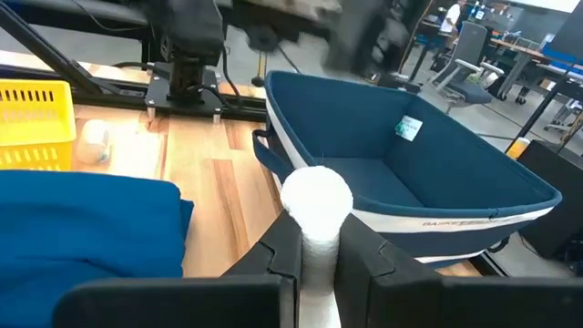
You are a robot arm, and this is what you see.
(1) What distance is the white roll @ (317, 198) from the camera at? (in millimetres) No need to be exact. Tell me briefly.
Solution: The depth is 93 millimetres.
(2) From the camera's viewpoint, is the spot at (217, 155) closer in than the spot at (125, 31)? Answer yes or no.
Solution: yes
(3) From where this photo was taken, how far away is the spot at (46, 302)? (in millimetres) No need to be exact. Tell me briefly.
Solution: 163 millimetres, roughly.
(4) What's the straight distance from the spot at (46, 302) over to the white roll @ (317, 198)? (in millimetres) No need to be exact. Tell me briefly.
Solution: Best guess: 173 millimetres.
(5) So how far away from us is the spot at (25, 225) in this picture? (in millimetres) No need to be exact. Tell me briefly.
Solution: Close to 180 millimetres.
